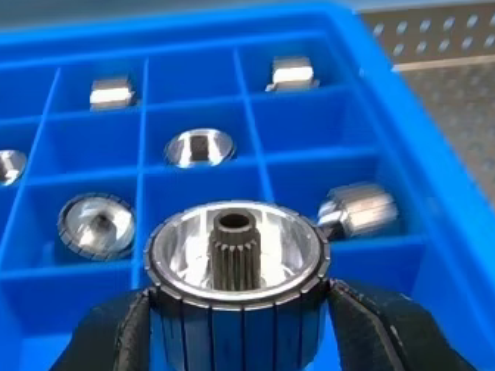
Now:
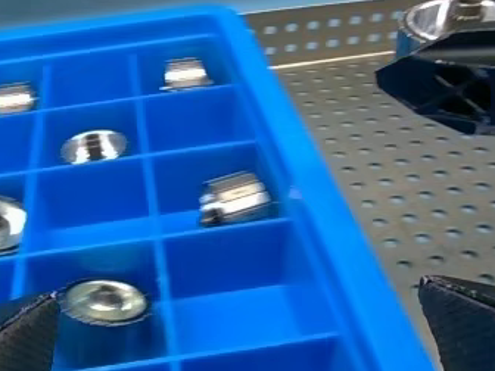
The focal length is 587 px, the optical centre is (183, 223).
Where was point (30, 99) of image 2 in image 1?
[128, 94]
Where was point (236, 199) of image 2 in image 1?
[363, 211]
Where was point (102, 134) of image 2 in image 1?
[209, 135]
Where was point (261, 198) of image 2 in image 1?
[389, 211]
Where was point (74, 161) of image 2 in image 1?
[179, 162]
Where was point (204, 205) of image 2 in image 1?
[323, 216]
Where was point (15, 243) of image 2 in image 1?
[121, 247]
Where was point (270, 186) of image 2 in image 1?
[400, 199]
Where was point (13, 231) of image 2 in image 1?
[119, 234]
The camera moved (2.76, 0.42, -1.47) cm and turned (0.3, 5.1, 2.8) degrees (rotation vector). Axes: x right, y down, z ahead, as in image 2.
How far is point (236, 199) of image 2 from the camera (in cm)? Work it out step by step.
Match in image 1: (363, 211)
Lens distortion: small
With the camera's turn undone = (363, 211) rotated by (-0.3, -5.1, -2.8) degrees = (307, 207)
Parallax in x = 307 - 236 = 71 px
Pixels from centre = 307 - 183 = 124 px
Depth = (focal length * move right - pixels from centre * move ahead) / parallax = (587 * 2.76 - 124 * (-1.47)) / 71 = (1620.12 - (-182.28)) / 71 = 1802.4 / 71 = 25.4 cm
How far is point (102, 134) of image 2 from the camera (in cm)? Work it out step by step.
Match in image 1: (209, 135)
Lens distortion: small
With the camera's turn undone = (209, 135) rotated by (-0.3, -5.1, -2.8) degrees = (152, 138)
Parallax in x = 152 - 102 = 50 px
Pixels from centre = 152 - 183 = -31 px
Depth = (focal length * move right - pixels from centre * move ahead) / parallax = (587 * 2.76 - (-31) * (-1.47)) / 50 = (1620.12 - 45.57) / 50 = 1574.55 / 50 = 31.5 cm
